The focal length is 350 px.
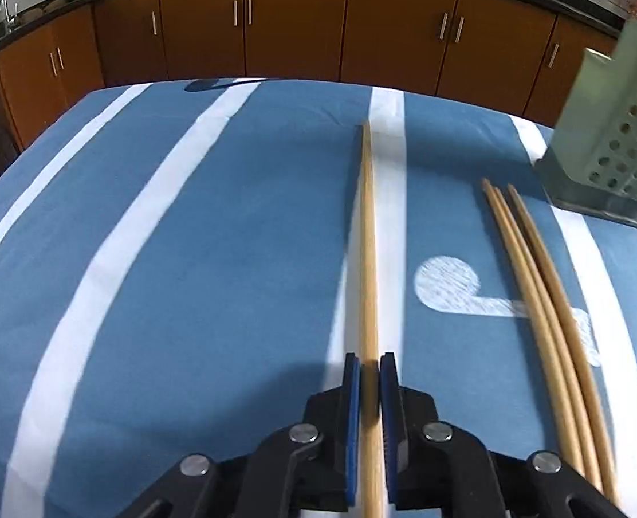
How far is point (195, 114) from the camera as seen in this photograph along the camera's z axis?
10.47 inches

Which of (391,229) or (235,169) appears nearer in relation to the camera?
(391,229)

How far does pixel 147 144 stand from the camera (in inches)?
9.41

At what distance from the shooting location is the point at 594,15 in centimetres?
83.2

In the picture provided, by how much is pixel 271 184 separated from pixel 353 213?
53 millimetres

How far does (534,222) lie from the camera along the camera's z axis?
0.626 ft

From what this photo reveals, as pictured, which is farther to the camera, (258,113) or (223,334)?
(258,113)

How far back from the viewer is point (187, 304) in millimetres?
149

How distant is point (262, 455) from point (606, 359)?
6.61 inches

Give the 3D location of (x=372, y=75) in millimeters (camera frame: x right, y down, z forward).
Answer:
(188, -718, 1234)

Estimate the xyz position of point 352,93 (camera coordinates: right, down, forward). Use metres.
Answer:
(0.027, -0.150, 0.292)

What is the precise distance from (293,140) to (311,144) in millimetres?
14

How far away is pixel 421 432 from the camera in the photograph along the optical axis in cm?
7.0

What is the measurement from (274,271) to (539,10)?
1392mm

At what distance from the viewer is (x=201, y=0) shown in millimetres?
1053

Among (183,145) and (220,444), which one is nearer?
(220,444)

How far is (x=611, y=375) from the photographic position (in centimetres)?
12.2
